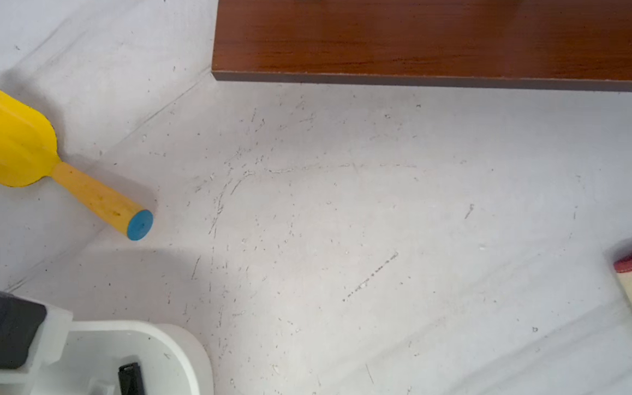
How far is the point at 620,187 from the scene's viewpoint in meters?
0.293

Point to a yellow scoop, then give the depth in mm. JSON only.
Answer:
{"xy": [29, 153], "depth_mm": 307}

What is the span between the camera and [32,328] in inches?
7.04

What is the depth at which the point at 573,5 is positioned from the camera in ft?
0.984

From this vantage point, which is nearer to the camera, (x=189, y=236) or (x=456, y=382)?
(x=456, y=382)

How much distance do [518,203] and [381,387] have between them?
0.541 feet

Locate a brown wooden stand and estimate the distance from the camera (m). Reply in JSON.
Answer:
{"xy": [500, 11], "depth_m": 0.303}

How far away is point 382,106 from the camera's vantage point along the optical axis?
0.311 meters

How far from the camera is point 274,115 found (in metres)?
0.313

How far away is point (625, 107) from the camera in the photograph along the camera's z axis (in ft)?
0.994

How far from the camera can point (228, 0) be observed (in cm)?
31.4

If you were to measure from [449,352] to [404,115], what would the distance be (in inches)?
6.83

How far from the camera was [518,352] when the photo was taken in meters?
0.275

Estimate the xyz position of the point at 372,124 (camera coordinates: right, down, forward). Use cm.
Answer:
(4.4, -5.5, 30.8)

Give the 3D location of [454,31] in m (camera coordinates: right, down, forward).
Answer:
(0.104, -0.118, 0.302)

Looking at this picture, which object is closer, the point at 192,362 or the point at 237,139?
the point at 192,362

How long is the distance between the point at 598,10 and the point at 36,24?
48.0cm
